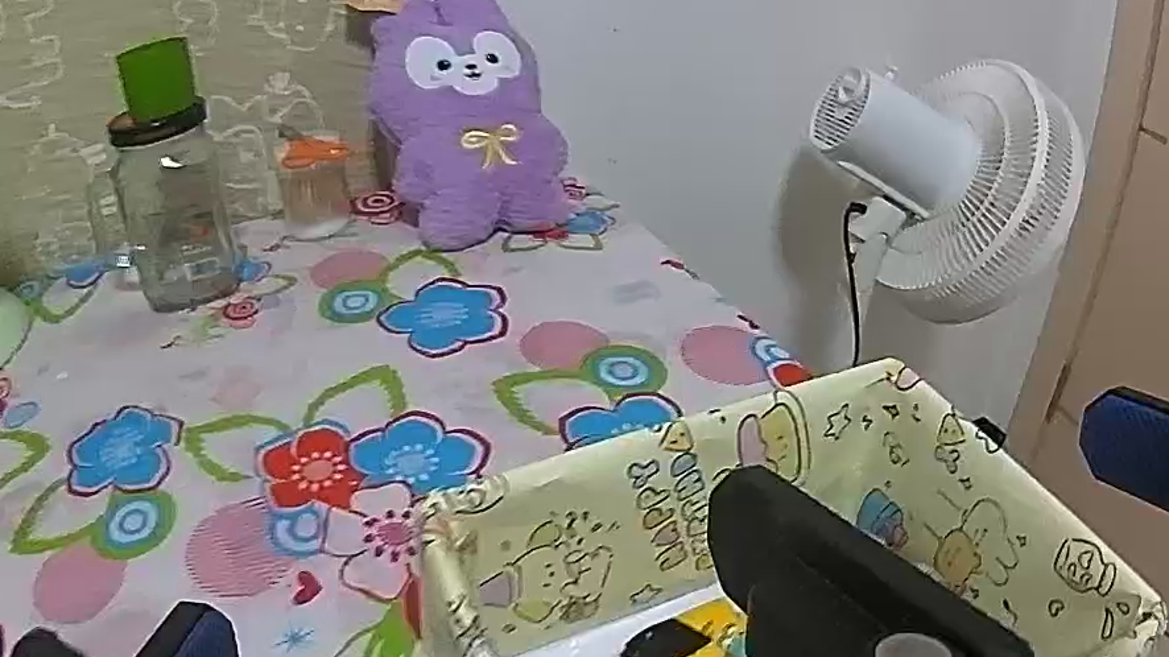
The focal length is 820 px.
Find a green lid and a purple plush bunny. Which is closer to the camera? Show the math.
Green lid: at (158, 83), depth ≈ 46.3 cm
Purple plush bunny: at (451, 83), depth ≈ 57.8 cm
Comparison: 46.3 < 57.8
Closer to the camera: green lid
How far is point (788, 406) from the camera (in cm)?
28.7
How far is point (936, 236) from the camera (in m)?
0.735
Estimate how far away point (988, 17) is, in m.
0.864
